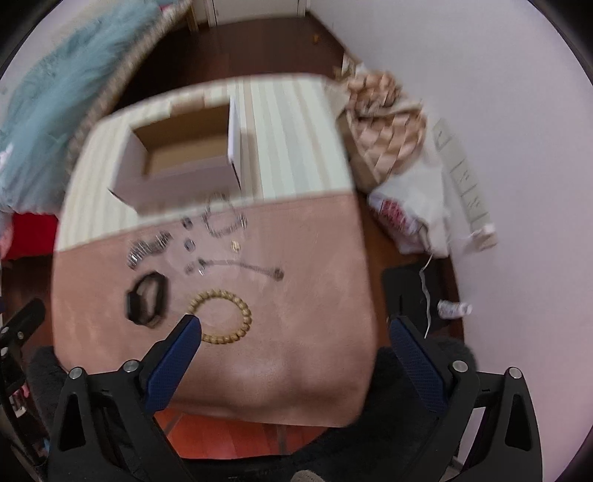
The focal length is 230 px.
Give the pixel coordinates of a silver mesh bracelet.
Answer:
(148, 248)

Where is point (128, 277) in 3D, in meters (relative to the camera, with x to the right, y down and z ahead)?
(-0.240, 0.037, 0.265)

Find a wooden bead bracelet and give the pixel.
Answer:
[230, 315]

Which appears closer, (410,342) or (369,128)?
(410,342)

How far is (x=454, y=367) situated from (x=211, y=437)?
85.4 centimetres

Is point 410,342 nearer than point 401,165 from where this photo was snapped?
Yes

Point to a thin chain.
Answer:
(237,265)

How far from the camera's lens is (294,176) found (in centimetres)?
31.1

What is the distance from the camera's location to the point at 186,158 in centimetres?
31.0

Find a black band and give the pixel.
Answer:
[147, 299]

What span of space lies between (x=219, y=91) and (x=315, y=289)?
1.352 feet

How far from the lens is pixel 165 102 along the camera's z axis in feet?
1.144

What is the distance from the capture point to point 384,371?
0.932ft

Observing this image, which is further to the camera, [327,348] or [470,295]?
[470,295]

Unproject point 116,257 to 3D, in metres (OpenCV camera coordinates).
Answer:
(-0.271, 0.009, 0.271)

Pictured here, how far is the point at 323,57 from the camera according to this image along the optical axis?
1044mm

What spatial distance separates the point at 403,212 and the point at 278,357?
519 mm

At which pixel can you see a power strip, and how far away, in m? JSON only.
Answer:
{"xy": [467, 185], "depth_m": 0.527}

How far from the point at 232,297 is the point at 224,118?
0.260 metres

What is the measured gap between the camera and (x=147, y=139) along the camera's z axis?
288 millimetres

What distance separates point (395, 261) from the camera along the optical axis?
0.733 metres

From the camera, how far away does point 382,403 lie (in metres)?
0.229

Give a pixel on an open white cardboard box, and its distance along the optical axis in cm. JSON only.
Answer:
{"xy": [178, 182], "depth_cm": 25.2}
